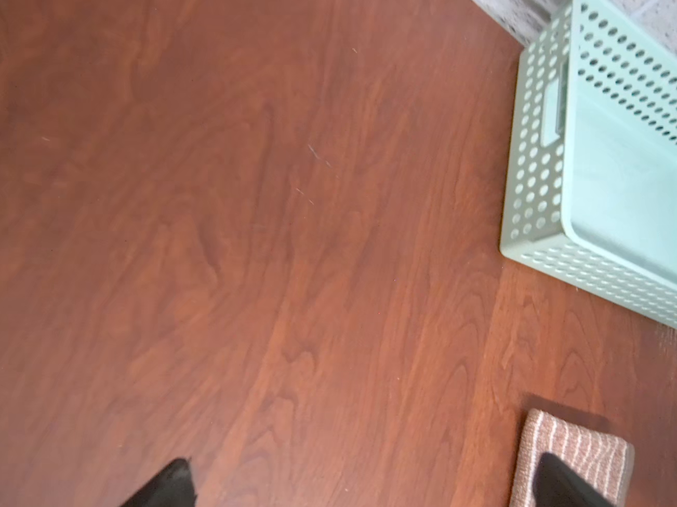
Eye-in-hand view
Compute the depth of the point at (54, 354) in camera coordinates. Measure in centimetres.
It's about 21.4 cm away.

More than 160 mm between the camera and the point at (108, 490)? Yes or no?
yes

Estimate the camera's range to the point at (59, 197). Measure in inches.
9.1 in, roughly.

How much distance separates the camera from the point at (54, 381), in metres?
It's about 0.212 m away.

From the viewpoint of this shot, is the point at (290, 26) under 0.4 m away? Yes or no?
yes

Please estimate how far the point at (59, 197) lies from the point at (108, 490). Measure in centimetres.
approx 16.6 cm

